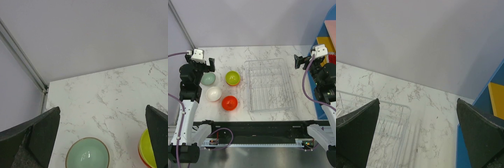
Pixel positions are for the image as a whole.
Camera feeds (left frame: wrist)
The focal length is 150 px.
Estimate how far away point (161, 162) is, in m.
0.11
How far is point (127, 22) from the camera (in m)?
0.53
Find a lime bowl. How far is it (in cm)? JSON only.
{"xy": [148, 149], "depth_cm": 41.4}
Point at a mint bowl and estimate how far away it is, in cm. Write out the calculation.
Position in the image: (87, 160)
Edge pixels: (65, 159), (109, 159)
Size in pixels = 109 - 65 = 44 px
Real size: about 11.8 cm
Depth = focal length * real size / size in pixels = 150 * 11.8 / 44 = 40.2 cm
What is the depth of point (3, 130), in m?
0.43
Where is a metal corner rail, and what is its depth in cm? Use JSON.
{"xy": [14, 49], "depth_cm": 53.2}
